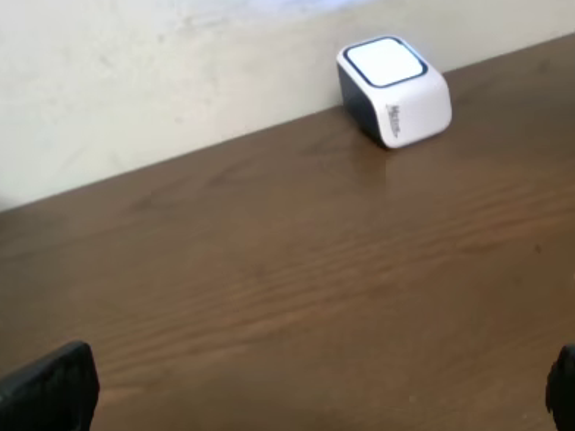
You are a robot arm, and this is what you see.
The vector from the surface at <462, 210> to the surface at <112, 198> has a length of 366mm.
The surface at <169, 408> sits 291mm from the camera.
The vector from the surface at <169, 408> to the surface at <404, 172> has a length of 291mm.
